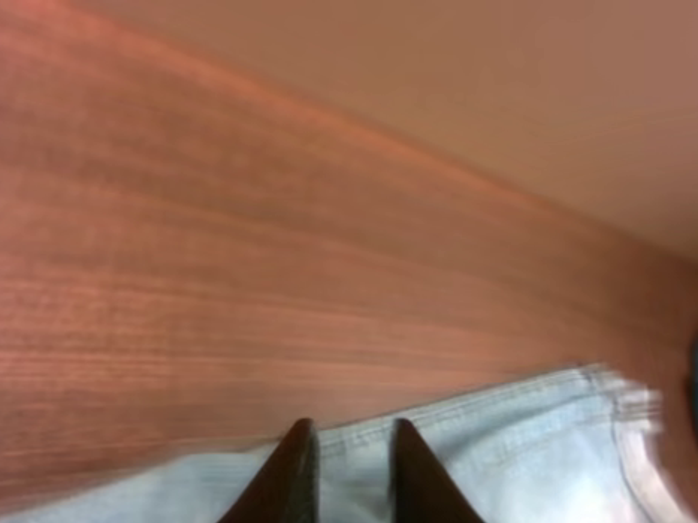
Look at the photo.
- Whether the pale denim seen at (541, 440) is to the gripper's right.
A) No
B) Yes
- B
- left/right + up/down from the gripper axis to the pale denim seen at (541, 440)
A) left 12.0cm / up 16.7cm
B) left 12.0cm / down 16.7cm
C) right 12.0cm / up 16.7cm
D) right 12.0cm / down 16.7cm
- D
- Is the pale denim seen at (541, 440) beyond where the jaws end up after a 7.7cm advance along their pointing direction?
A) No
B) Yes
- B
